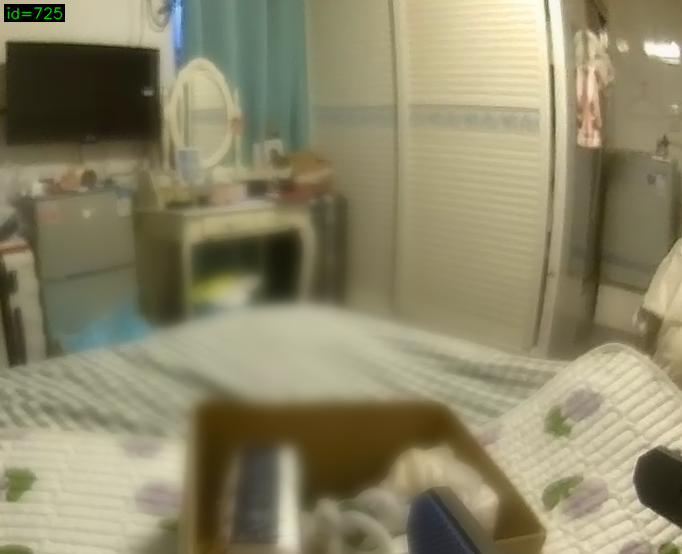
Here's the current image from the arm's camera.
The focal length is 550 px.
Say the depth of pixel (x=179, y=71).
2.36 metres
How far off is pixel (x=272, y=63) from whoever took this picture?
2.79 metres
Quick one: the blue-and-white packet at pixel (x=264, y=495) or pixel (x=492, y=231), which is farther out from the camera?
pixel (x=492, y=231)
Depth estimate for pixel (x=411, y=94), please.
2.61 metres
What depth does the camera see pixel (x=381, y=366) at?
0.73 metres
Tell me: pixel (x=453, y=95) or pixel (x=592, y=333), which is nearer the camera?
pixel (x=453, y=95)
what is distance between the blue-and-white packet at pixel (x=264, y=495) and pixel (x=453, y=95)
2.44 metres
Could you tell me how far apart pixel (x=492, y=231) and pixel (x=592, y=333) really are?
1.16 metres
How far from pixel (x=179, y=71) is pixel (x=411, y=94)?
1.10 metres
